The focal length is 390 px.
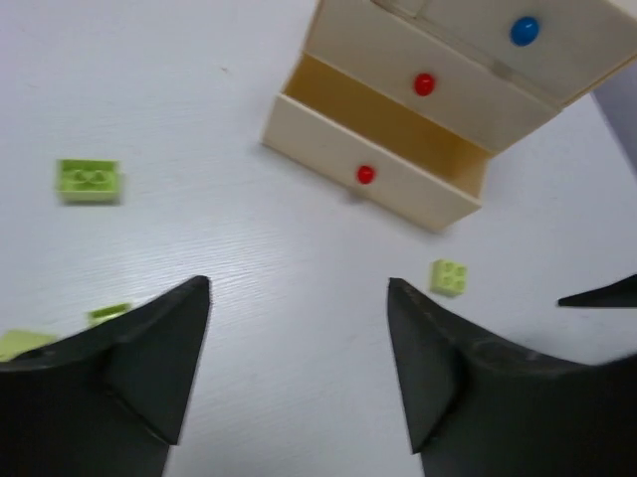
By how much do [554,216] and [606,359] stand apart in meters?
0.188

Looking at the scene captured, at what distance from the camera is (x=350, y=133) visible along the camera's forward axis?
35.7 cm

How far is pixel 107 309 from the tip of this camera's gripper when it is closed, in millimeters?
229

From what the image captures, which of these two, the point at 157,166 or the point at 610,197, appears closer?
the point at 157,166

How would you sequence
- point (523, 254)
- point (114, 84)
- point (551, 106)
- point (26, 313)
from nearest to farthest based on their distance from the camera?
point (26, 313)
point (551, 106)
point (114, 84)
point (523, 254)

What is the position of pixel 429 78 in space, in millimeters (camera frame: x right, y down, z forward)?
(106, -147, 347)

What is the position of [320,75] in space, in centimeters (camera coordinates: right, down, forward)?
(1.2, -20.1, 46.7)

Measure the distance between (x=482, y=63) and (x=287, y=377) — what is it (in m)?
0.321

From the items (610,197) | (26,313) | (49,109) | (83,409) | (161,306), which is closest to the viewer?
(83,409)

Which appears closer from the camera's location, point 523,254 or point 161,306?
point 161,306

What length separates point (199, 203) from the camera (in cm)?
38.1

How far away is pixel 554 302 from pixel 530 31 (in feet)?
1.085

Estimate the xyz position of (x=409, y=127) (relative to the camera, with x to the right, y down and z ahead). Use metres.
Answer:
(0.122, -0.143, 0.485)

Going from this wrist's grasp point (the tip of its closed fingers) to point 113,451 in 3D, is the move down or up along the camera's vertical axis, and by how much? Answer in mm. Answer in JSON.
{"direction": "down", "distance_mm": 26}

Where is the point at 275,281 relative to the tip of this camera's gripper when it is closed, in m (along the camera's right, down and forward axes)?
(-0.029, 0.022, 0.231)

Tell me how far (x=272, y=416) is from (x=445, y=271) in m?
0.230

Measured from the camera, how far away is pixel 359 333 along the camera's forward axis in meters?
0.390

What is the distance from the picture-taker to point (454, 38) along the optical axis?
314 mm

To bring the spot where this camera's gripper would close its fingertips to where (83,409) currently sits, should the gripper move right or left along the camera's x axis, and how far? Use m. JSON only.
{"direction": "left", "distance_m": 0.035}

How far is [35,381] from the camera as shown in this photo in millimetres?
56

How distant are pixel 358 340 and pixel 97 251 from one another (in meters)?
0.256

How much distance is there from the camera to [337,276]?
0.401m

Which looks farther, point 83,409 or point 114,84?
point 114,84

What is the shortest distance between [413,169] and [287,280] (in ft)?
0.527

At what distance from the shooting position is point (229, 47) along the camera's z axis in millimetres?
447

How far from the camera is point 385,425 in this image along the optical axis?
0.369 metres

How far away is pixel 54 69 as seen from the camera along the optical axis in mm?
378
